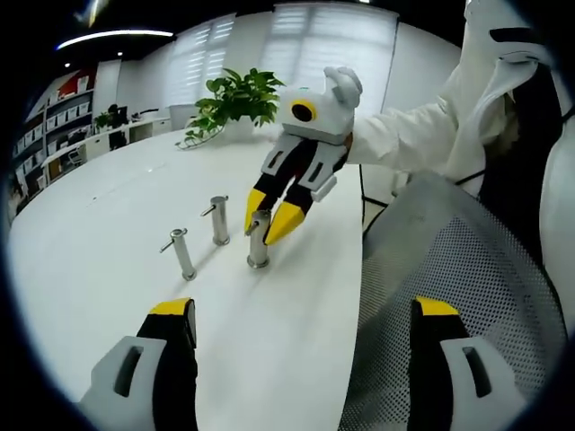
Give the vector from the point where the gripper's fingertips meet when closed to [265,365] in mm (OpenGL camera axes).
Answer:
(-33, -70, -12)

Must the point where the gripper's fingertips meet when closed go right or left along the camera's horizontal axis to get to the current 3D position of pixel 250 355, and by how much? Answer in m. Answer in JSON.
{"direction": "left", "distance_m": 0.048}

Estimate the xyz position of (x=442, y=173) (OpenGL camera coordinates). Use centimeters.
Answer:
(21.4, 6.8, -22.0)

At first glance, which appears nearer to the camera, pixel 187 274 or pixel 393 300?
pixel 187 274

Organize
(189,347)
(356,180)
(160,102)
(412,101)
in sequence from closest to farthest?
(189,347) < (356,180) < (412,101) < (160,102)

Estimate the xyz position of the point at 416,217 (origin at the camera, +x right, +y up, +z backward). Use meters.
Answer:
(0.171, 0.002, -0.241)

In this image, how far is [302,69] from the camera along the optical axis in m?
1.89

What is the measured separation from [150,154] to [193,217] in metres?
0.53

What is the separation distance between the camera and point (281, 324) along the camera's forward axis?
0.550 ft

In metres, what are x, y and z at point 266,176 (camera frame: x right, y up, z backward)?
(-0.037, 0.047, -0.205)

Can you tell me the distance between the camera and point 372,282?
0.842 feet

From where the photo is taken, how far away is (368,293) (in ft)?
0.81

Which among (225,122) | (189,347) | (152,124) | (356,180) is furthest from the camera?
(152,124)

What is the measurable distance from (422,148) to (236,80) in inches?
31.69

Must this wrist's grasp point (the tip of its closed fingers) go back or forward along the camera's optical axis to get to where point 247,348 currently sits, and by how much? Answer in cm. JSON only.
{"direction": "forward", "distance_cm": 2.3}

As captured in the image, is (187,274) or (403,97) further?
(403,97)

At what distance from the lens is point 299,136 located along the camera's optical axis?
0.681ft

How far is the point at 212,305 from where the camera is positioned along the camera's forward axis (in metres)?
0.17

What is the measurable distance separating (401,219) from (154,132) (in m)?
3.33

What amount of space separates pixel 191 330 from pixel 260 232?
0.12 metres

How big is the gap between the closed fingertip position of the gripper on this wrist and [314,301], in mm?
91

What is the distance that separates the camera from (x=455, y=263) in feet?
0.51

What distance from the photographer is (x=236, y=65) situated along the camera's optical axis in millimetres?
2031

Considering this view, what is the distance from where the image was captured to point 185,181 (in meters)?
0.38

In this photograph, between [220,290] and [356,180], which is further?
[356,180]

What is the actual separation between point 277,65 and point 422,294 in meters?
2.82

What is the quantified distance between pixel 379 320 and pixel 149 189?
1.624 ft
